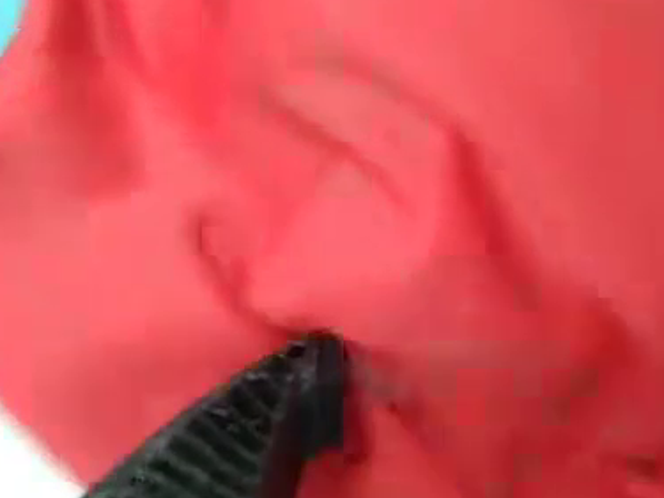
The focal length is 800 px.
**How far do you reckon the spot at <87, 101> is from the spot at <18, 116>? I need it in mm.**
~12 mm

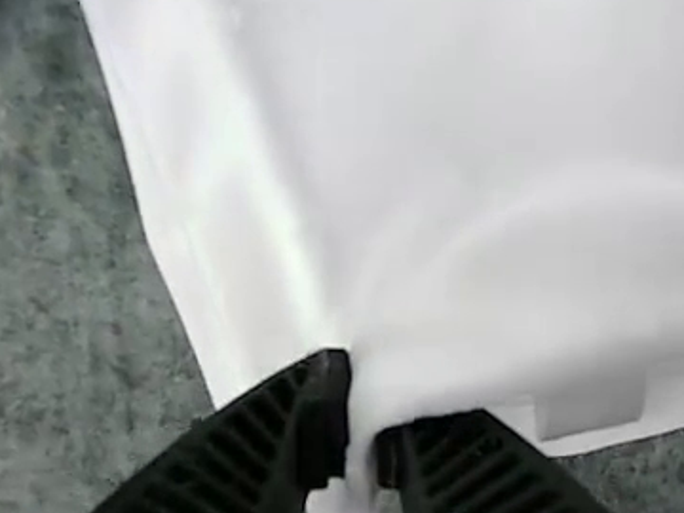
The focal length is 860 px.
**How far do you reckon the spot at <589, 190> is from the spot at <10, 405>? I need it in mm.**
~109 mm

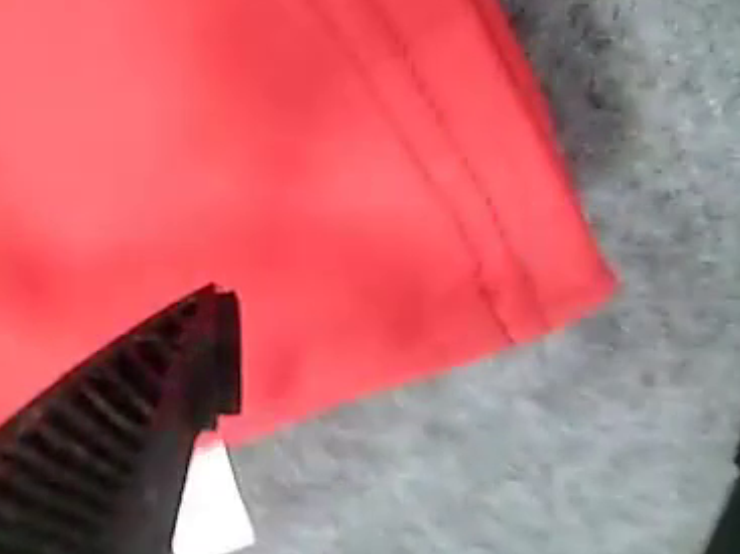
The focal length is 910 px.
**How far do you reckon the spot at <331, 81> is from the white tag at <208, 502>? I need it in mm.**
~90 mm

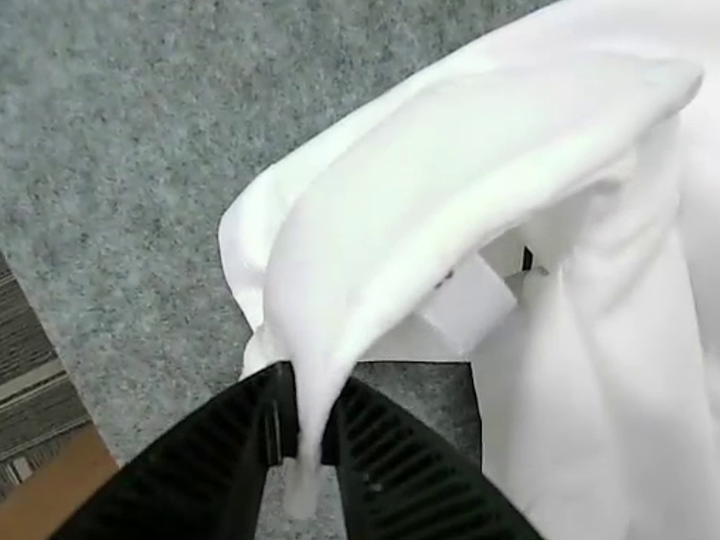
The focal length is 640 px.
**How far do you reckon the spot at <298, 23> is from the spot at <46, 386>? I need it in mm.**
~1058 mm

